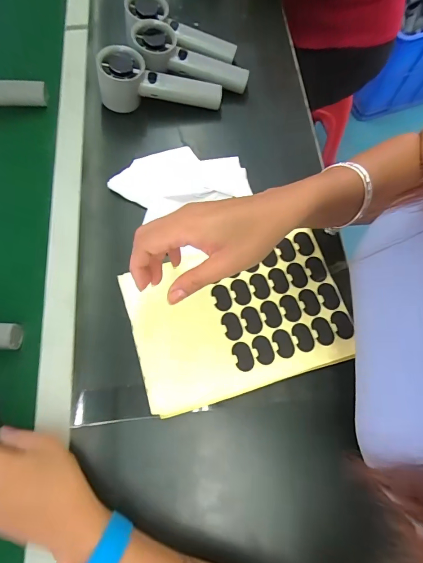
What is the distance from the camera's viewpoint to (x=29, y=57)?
986mm

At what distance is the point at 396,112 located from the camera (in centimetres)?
136.4

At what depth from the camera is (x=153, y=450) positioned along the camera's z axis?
1.083 feet

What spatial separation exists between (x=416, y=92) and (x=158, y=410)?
1.533 meters

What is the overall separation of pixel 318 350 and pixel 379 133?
4.565 ft

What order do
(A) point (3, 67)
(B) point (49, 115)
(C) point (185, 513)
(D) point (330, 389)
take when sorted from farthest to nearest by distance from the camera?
(A) point (3, 67) > (B) point (49, 115) > (D) point (330, 389) > (C) point (185, 513)

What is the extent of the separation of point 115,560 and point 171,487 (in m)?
0.080

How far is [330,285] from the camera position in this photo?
386mm

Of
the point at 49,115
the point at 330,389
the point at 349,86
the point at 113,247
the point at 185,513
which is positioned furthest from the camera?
the point at 349,86

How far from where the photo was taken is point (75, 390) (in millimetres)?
339

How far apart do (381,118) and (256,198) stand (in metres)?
1.384

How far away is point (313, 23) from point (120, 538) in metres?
0.806

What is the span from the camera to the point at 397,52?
1120mm

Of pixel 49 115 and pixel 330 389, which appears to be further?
pixel 49 115

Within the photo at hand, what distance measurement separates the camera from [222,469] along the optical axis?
1.073 ft

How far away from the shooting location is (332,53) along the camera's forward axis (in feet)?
2.319

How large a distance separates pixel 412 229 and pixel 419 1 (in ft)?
5.968

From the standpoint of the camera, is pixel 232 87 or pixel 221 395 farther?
pixel 232 87

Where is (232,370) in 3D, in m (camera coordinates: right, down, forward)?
(0.020, 0.088, 0.351)

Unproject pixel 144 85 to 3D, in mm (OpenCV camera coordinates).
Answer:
(-86, -249, 420)

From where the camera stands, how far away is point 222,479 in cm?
32.5

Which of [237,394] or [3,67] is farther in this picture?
[3,67]

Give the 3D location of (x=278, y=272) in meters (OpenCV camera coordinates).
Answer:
(0.073, -0.011, 0.387)
